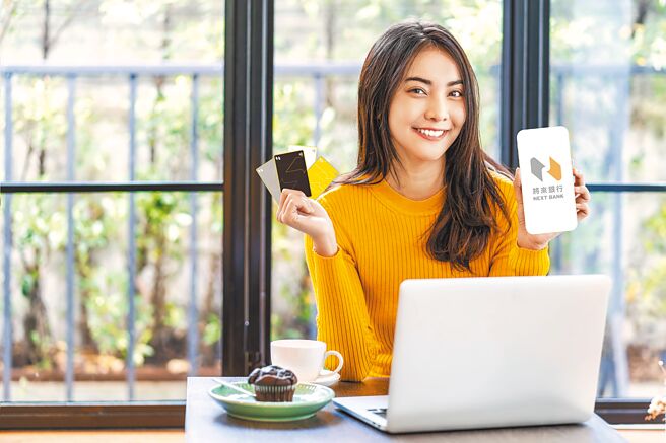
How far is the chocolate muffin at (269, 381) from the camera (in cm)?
242.5
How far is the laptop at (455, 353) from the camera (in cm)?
235.0
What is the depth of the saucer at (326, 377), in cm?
265.4
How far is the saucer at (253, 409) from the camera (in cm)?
240.6
